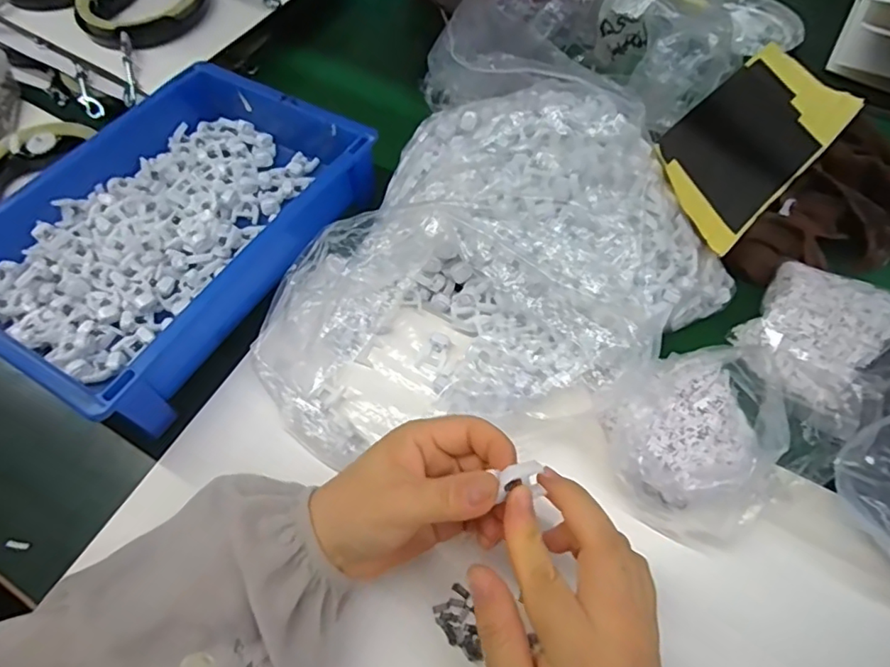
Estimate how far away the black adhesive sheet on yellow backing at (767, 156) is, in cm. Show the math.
Edge pixels: (860, 98), (713, 252)
Physical size ≈ 17.2 cm
Size in pixels = √((860 − 713)² + (252 − 98)²) = 213 px
Focal length ≈ 550 px
Distance = focal length × physical size ÷ size in pixels = 550 × 17.2 ÷ 213 = 44.4 cm
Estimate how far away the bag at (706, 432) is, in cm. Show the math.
Edge pixels: (708, 347), (708, 544)
Physical size ≈ 12.9 cm
Size in pixels = 544 − 347 = 197 px
Distance = focal length × physical size ÷ size in pixels = 550 × 12.9 ÷ 197 = 36.0 cm
